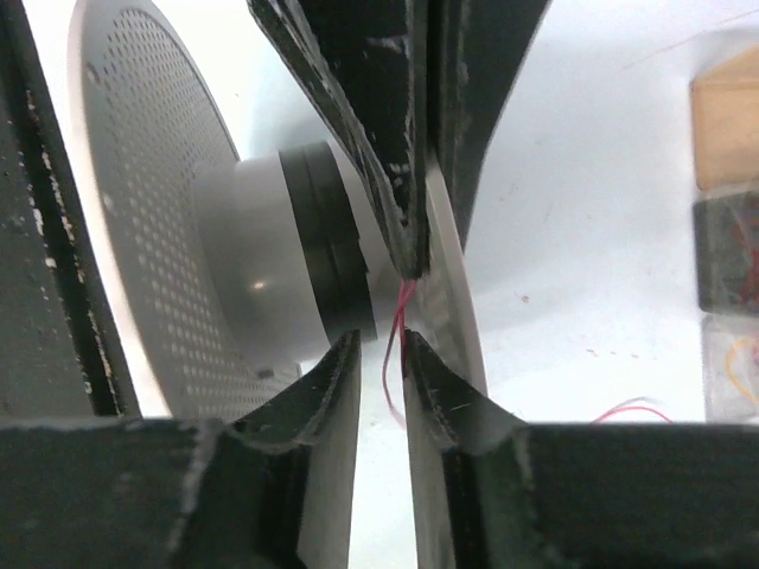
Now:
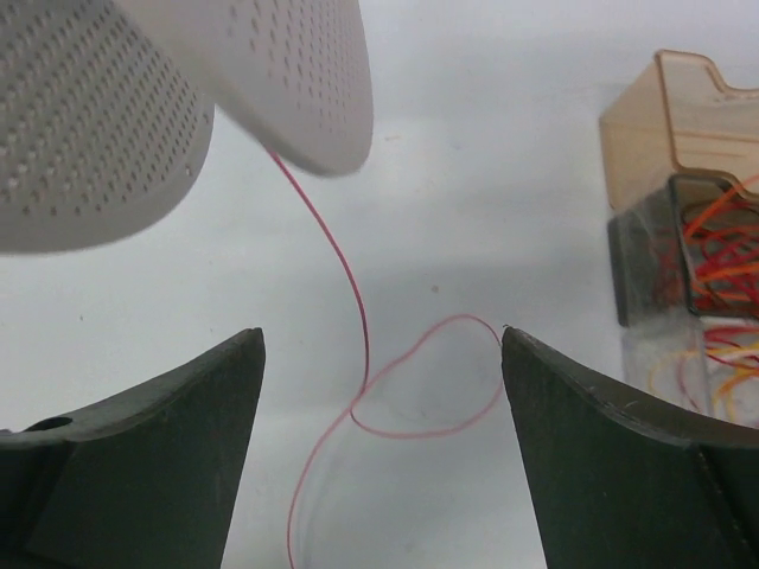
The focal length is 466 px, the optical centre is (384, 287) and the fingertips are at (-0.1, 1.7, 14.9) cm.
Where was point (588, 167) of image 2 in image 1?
[676, 144]
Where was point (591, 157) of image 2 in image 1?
[679, 131]
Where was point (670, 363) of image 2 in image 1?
[747, 345]
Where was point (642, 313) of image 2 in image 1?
[727, 306]
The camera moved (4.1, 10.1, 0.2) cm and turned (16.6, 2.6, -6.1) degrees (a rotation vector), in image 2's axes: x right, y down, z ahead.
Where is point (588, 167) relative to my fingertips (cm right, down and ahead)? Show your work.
Match in image 1: (676, 144)
Lens distortion: small
Corrected for the turn = (676, 144) rotated by (-16.6, -2.6, 6.1) degrees = (644, 313)
Disparity in y = 313 - 167 = 146 px
Pixels from centre = 313 - 287 = 26 px
Depth = (focal length * move down - pixels from centre * move ahead) / disparity = (466 * 10.1 - 26 * 0.2) / 146 = (4706.6 - 5.2) / 146 = 4701.4 / 146 = 32.2 cm
Right of the camera = (x - centre x) * depth / focal length = (588 - 384) * 32.2 / 466 = 14.1 cm
Down from the camera = (y - centre y) * depth / focal length = (167 - 287) * 32.2 / 466 = -8.3 cm
From the fingertips = (right, down, depth) - fingertips = (14.1, -8.3, 32.2) - (-0.1, 1.7, 14.9) = (14.2, -10.0, 17.3) cm
Between the fingers? no
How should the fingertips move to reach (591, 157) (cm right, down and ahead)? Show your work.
Match in image 1: (679, 131)
Lens distortion: small
Corrected for the turn = (679, 131) rotated by (-16.6, -2.6, 6.1) degrees = (646, 302)
Disparity in y = 302 - 157 = 145 px
Pixels from centre = 302 - 287 = 15 px
Depth = (focal length * move down - pixels from centre * move ahead) / disparity = (466 * 10.1 - 15 * 0.2) / 145 = (4706.6 - 3) / 145 = 4703.6 / 145 = 32.4 cm
Right of the camera ≈ 14.6 cm
Down from the camera ≈ -9.2 cm
From the fingertips = (right, down, depth) - fingertips = (14.6, -9.2, 32.4) - (-0.1, 1.7, 14.9) = (14.7, -10.9, 17.5) cm
Between the fingers? no
